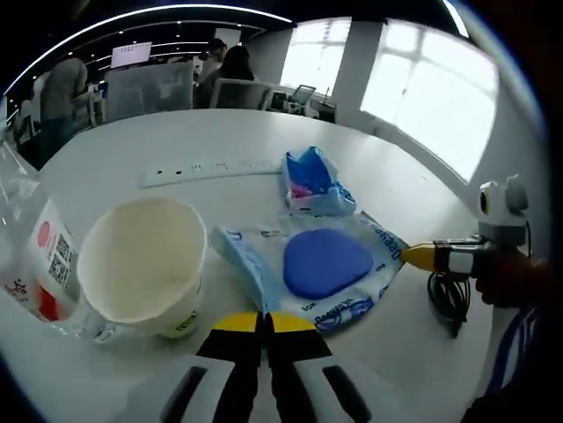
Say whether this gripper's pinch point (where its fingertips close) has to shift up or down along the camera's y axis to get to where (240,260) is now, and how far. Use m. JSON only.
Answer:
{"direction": "up", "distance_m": 0.025}

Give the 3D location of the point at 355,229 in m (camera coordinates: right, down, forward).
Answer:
(0.107, 0.006, 0.222)

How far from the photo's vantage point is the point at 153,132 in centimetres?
41.3

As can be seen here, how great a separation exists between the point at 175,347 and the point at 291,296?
0.105 meters

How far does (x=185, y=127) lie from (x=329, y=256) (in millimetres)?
521

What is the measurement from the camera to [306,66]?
2.867 m

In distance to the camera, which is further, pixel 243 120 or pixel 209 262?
pixel 243 120

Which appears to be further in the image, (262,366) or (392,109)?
(392,109)

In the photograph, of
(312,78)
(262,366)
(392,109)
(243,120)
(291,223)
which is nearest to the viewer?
(262,366)

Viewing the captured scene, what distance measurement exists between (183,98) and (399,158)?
3.693 feet

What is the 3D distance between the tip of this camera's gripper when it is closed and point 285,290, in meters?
0.028

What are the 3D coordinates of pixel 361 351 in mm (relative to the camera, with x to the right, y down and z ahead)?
(82, 115, 127)

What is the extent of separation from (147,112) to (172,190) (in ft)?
2.687

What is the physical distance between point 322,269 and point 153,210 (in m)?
0.147

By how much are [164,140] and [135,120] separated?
0.400 meters

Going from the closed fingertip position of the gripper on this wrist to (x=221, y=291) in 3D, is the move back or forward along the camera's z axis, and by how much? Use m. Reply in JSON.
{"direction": "forward", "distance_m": 0.029}

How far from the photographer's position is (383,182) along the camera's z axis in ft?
1.317

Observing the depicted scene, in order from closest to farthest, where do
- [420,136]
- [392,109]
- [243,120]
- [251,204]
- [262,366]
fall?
1. [262,366]
2. [251,204]
3. [243,120]
4. [420,136]
5. [392,109]

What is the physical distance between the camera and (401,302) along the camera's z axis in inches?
6.61

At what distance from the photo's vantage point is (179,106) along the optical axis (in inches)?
28.84

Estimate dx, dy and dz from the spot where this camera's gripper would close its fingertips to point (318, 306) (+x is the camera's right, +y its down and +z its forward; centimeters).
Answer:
(4.1, 1.6, 1.5)

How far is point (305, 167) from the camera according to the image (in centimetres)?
28.4

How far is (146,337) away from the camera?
105mm

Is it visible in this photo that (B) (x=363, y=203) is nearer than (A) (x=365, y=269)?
No

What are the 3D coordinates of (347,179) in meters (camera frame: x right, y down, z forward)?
(0.159, -0.095, 0.360)

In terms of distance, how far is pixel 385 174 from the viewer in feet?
1.487

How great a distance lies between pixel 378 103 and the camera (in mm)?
1967
